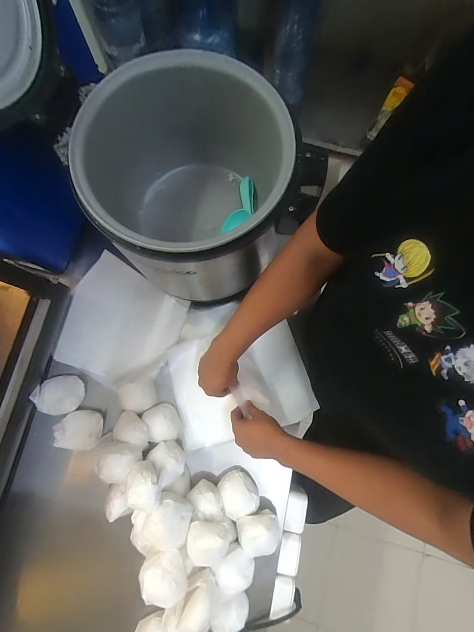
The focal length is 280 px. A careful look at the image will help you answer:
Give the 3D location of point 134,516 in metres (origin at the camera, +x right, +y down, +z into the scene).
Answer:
(-0.202, 0.396, 0.556)

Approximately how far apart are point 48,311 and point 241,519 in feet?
1.963

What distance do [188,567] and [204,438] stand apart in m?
0.232

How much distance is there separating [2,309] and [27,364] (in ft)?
0.418

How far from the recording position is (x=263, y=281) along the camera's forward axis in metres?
0.465

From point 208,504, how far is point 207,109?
793 mm

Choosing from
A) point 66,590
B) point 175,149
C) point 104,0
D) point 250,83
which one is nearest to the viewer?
point 250,83

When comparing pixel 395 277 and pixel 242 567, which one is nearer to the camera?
pixel 395 277

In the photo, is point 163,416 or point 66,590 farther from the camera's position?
point 66,590

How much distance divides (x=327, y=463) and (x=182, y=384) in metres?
0.371

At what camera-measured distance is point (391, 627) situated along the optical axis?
1.261 m

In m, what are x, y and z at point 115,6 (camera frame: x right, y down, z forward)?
(-0.499, -1.271, 1.159)

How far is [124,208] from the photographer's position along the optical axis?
71.9cm

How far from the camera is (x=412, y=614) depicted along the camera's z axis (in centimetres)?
128.4

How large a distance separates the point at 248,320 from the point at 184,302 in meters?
0.263

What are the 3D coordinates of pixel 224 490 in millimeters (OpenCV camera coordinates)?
(-28, 372, 602)

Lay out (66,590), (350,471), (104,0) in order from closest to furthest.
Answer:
(350,471), (66,590), (104,0)

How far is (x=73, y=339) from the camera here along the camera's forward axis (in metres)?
0.712

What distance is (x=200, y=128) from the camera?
598mm

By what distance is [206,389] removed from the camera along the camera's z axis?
1.854 feet

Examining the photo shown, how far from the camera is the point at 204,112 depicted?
568 mm

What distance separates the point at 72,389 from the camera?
0.633m

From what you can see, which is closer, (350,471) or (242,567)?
(350,471)
